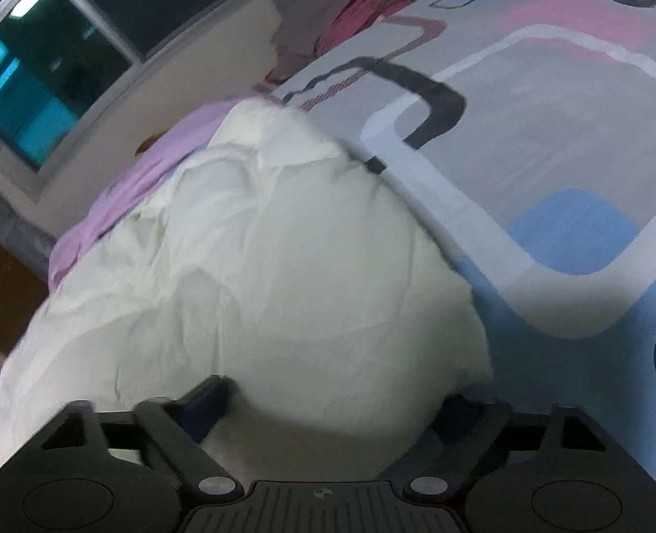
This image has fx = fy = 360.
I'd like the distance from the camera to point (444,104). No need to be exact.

10 in.

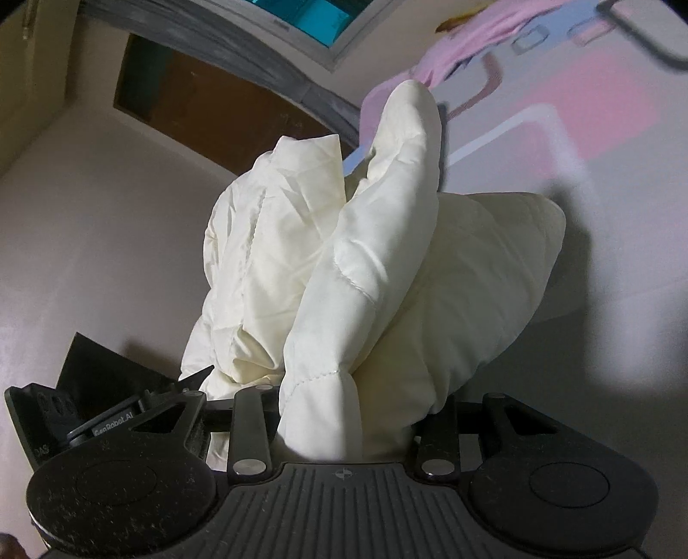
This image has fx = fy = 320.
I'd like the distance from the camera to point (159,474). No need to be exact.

2 in.

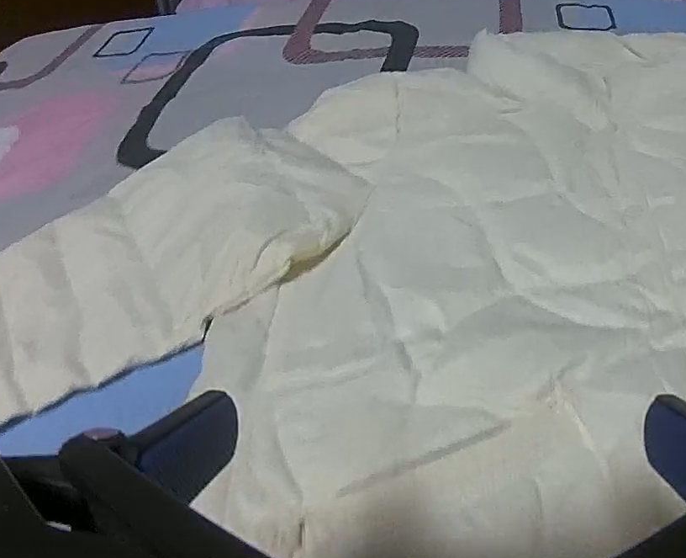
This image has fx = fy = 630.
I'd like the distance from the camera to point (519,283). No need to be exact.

15 in.

